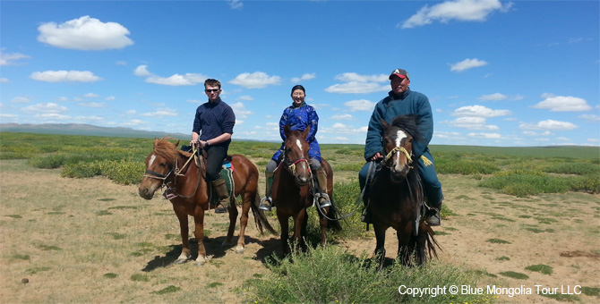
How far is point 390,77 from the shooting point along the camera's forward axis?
4.77 meters

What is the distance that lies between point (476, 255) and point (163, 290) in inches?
239

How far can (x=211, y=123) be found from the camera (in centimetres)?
632

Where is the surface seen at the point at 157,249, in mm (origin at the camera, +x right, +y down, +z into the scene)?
(-2961, 2032, 6734)

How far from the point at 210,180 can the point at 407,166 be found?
3.79 metres

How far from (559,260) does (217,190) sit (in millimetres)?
6922

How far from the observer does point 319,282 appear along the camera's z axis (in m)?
3.58

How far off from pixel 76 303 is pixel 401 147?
4.73 meters

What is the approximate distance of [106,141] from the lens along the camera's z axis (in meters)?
48.0

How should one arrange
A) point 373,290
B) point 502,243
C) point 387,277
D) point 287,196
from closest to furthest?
point 373,290 < point 387,277 < point 287,196 < point 502,243

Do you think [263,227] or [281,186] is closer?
[281,186]

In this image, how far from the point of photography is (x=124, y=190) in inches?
500

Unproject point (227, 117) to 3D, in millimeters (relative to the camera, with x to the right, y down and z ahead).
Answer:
(-1431, -676, 6371)

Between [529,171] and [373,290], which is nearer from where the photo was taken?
[373,290]

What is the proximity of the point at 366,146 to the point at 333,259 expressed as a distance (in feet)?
5.93

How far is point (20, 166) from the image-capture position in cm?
1709

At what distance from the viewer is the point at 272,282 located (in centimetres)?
384

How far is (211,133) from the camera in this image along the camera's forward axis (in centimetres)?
633

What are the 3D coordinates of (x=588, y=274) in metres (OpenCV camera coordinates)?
(5.16, 2.20, 5.80)

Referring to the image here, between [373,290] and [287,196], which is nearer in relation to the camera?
[373,290]

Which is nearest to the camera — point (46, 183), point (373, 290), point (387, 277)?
point (373, 290)

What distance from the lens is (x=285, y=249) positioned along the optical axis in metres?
5.76

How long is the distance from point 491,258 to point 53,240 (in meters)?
9.13
